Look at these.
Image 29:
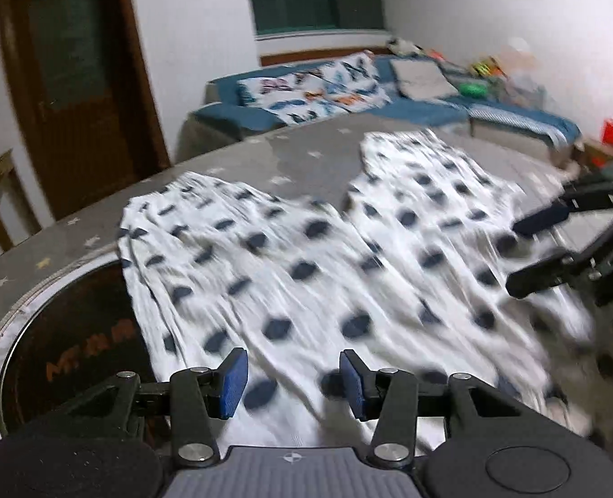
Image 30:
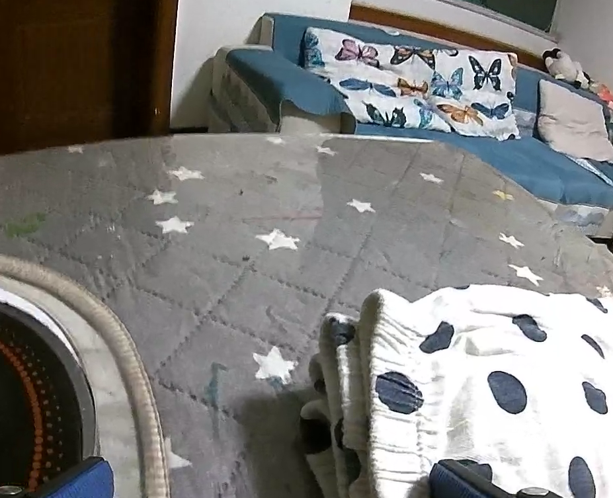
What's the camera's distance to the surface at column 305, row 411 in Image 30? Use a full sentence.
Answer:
The image puts the surface at column 305, row 411 in Image 30 at a depth of 189 mm.
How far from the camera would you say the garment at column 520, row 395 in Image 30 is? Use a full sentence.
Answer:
Looking through the camera, the garment at column 520, row 395 in Image 30 is about 179 mm away.
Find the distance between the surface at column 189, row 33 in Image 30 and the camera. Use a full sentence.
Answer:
The surface at column 189, row 33 in Image 30 has a depth from the camera of 1905 mm.
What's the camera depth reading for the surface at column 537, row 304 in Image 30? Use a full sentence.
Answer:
The range from the camera to the surface at column 537, row 304 in Image 30 is 247 mm.
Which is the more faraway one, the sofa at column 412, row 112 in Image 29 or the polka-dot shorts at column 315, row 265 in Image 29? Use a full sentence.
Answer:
Between the sofa at column 412, row 112 in Image 29 and the polka-dot shorts at column 315, row 265 in Image 29, the more distant from the lens is the sofa.
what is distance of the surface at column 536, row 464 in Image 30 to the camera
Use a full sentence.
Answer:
Along the camera's viewing axis, the surface at column 536, row 464 in Image 30 is 155 mm out.
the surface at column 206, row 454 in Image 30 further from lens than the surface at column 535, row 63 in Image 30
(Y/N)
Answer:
N.
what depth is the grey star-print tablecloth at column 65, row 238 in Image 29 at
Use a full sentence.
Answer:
The z-distance from the camera to the grey star-print tablecloth at column 65, row 238 in Image 29 is 382 mm.
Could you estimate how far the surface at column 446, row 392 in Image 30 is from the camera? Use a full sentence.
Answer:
From the lens, the surface at column 446, row 392 in Image 30 is about 172 mm away.
